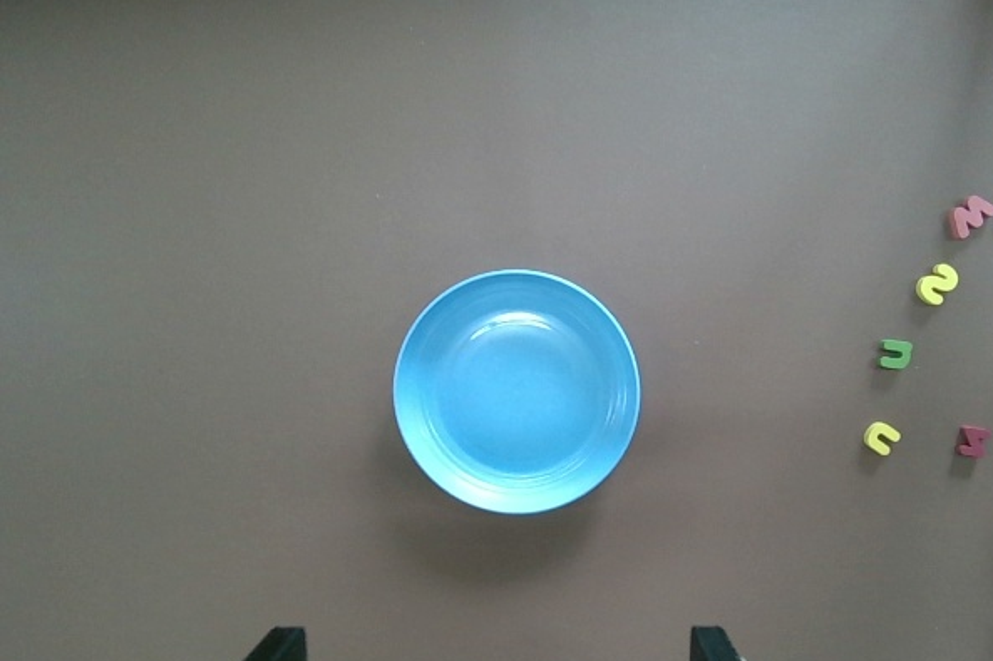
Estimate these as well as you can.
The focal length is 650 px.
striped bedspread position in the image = striped bedspread not found
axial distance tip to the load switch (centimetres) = not visible
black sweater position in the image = not in view
